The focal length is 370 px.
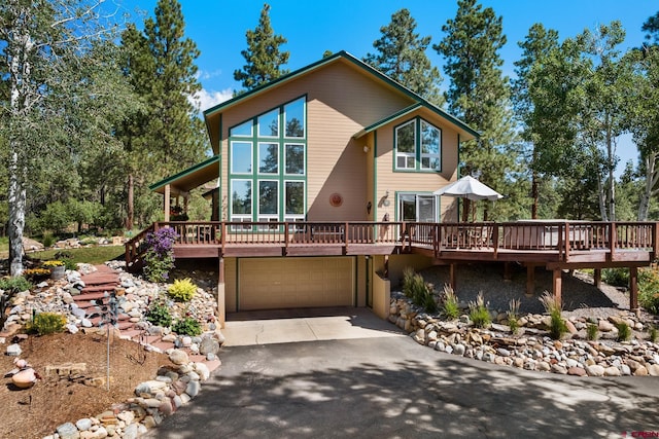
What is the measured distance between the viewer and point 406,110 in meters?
13.4

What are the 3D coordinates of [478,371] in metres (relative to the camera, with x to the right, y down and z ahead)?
(3.29, 3.37, 8.16)

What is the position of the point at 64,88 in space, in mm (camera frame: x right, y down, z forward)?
(-7294, -3597, 10133)

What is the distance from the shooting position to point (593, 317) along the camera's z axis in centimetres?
982

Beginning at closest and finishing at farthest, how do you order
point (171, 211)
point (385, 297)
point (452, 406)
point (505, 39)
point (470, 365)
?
point (452, 406), point (470, 365), point (385, 297), point (171, 211), point (505, 39)

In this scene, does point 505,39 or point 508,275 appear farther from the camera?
point 505,39

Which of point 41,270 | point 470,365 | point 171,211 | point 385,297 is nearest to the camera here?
point 470,365

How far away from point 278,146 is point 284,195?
1.88 m

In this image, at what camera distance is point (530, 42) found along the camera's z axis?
20219mm

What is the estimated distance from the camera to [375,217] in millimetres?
13648

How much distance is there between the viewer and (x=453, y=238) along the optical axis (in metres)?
10.9

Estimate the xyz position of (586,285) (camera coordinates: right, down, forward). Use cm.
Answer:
(801, 205, 1148)

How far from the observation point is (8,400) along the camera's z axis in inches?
222

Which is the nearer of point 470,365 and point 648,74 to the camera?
point 470,365

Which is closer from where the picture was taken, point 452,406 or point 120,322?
point 452,406

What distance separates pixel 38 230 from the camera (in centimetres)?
2327

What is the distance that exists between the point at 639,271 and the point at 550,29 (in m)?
14.4

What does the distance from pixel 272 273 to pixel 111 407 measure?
8.52m

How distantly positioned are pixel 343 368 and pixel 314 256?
5.34m

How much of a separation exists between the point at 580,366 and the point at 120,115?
46.0 feet

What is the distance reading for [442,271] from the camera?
13.0 meters

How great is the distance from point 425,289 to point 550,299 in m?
3.33

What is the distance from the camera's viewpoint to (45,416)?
534 centimetres
